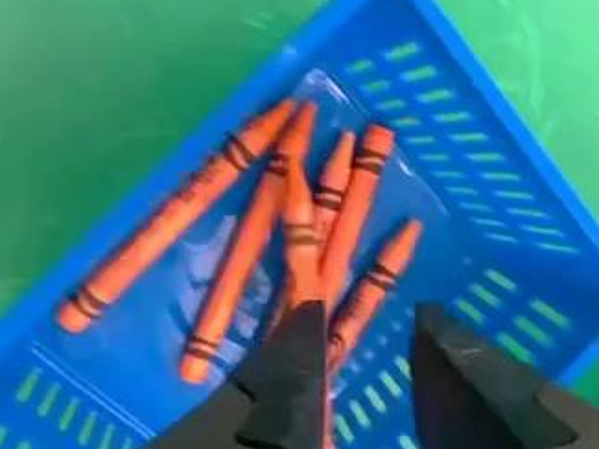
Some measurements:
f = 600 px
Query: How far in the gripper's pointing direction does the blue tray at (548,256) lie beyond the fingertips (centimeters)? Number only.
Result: 6.1
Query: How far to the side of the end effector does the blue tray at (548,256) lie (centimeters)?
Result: 5.3 right
